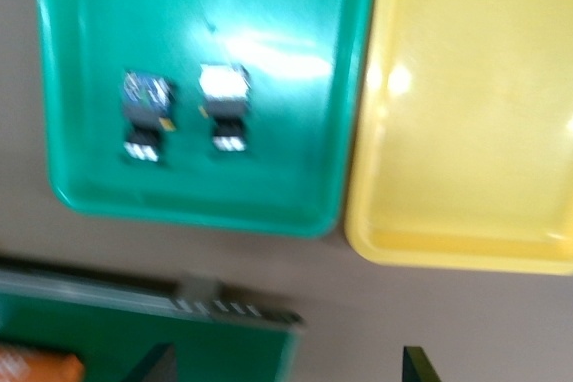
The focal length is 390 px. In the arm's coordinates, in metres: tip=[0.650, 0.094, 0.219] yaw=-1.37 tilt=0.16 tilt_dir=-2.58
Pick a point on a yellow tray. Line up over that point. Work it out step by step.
Yellow tray: pixel (494, 153)
Where the gripper would land: (291, 218)
Error right in the image ≈ 0.200 m
Error up in the image ≈ 0.056 m
Image right, in the arm's axes = (cos(yaw), sin(yaw)) = (cos(-1.37), sin(-1.37)) = (0.199, -0.980)
Image up, in the arm's axes = (-sin(yaw), cos(yaw)) = (0.980, 0.199)
Move = error right × image right + error up × image up = 0.200 × (0.199, -0.980) + 0.056 × (0.980, 0.199) = (0.095, -0.185) m
Goal = tip + move = (0.650, 0.094) + (0.095, -0.185) = (0.745, -0.091) m
Distance to move = √(0.095² + (-0.185)²) = 0.208 m
Lined up already (within 0.02 m)? 0.208 ≥ 0.02, so no
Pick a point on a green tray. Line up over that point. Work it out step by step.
Green tray: pixel (294, 27)
Where the gripper would land: (291, 218)
Error right in the image ≈ 0.008 m
Error up in the image ≈ 0.168 m
Image right, in the arm's axes = (cos(yaw), sin(yaw)) = (cos(-1.37), sin(-1.37)) = (0.199, -0.980)
Image up, in the arm's axes = (-sin(yaw), cos(yaw)) = (0.980, 0.199)
Move = error right × image right + error up × image up = 0.008 × (0.199, -0.980) + 0.168 × (0.980, 0.199) = (0.166, 0.026) m
Goal = tip + move = (0.650, 0.094) + (0.166, 0.026) = (0.816, 0.120) m
Distance to move = √(0.166² + 0.026²) = 0.168 m
Lined up already (within 0.02 m)? 0.168 ≥ 0.02, so no
